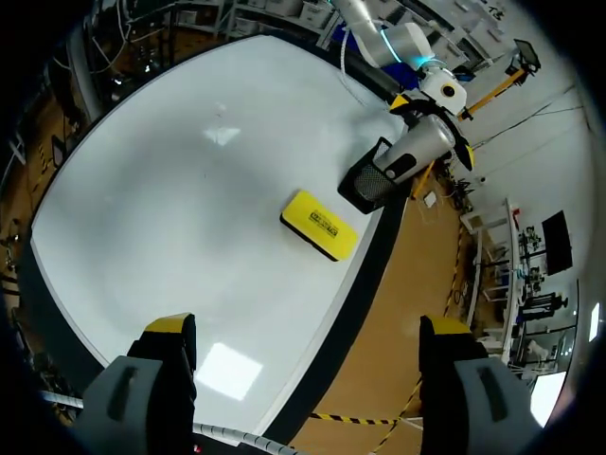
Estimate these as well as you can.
Measured from the camera, the closer of the point at (155, 282) and the point at (390, 155) is the point at (155, 282).
The photo places the point at (388, 369) at a depth of 1.119 meters.
The point at (472, 174) has a depth from the camera of 1.863 meters.
